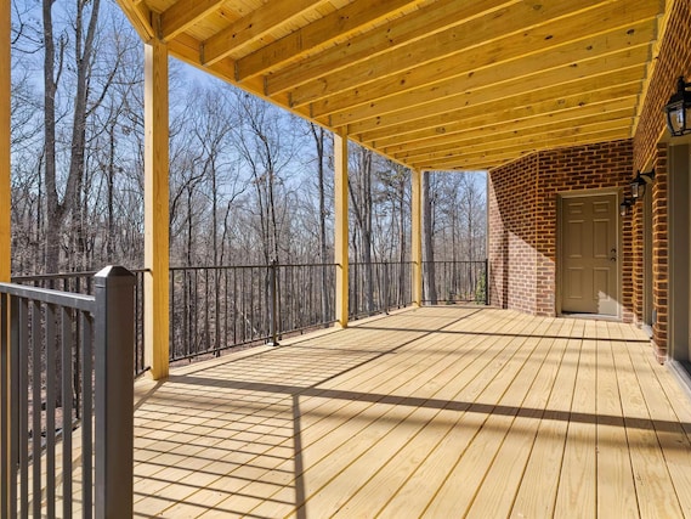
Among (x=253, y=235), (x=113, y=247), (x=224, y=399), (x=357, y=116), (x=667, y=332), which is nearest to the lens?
(x=224, y=399)

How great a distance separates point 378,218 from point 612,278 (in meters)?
9.15

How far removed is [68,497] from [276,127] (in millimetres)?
13287

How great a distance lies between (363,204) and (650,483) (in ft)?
41.4

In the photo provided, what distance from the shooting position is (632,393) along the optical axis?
2.86 meters

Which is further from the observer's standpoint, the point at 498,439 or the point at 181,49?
the point at 181,49

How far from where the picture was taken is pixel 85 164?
906 centimetres

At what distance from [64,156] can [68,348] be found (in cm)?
908

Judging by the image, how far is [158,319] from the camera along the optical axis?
3.18 m

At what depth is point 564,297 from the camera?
6570mm

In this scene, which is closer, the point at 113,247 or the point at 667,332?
the point at 667,332

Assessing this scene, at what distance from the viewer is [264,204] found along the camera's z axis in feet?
43.6

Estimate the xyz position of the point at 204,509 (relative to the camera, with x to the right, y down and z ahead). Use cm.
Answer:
(-50, 89, 156)

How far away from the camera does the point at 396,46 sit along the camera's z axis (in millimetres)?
3462

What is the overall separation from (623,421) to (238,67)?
13.1ft

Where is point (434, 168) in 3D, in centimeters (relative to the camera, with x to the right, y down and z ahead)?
(155, -159, 761)

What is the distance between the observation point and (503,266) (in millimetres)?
7671

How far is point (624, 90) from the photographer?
14.0 ft

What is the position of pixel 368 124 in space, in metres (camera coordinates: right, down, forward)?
(0.29, -1.67, 5.39)

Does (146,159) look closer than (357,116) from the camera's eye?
Yes

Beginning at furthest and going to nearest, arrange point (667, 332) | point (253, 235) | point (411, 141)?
point (253, 235), point (411, 141), point (667, 332)

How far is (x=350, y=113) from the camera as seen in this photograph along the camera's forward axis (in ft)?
16.6

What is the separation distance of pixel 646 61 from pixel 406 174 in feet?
33.5
